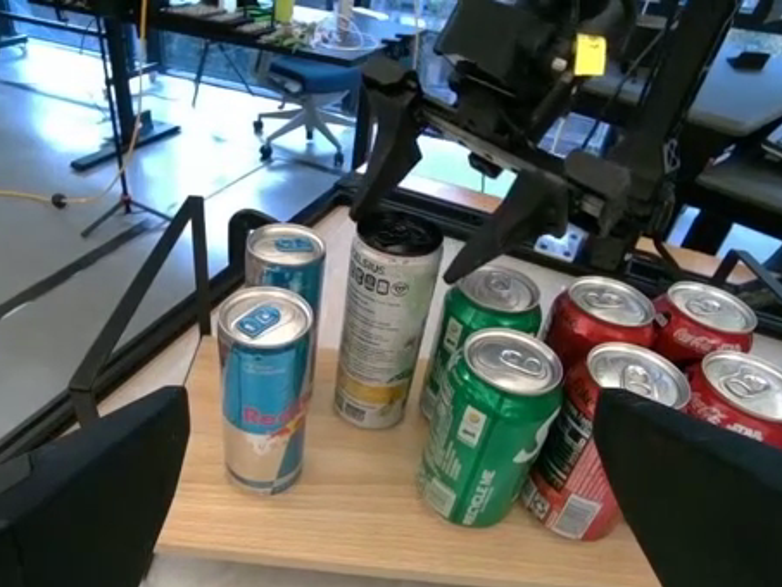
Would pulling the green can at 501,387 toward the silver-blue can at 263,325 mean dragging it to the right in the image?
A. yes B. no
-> B. no
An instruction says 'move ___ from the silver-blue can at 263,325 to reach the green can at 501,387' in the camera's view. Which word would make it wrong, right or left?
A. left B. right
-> A. left
